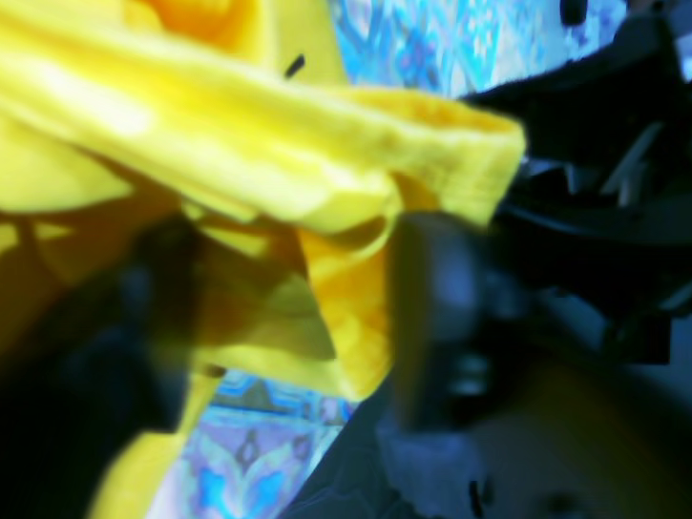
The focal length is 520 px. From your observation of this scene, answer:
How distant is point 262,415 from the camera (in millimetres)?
213

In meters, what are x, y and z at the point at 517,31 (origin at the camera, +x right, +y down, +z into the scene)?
(0.155, -0.208, 0.492)

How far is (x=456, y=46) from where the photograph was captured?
1.238 ft

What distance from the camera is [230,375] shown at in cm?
19.6

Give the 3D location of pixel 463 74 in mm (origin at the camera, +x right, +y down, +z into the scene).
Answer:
(84, -134, 389)

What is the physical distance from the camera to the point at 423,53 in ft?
1.085

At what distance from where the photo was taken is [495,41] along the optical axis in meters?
0.443

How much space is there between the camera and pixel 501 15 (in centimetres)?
45.5

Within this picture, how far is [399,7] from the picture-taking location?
1.000ft

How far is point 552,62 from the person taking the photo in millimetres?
600

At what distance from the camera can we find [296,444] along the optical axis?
23.2 centimetres

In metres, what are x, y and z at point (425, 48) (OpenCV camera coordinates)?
(0.049, -0.132, 0.333)
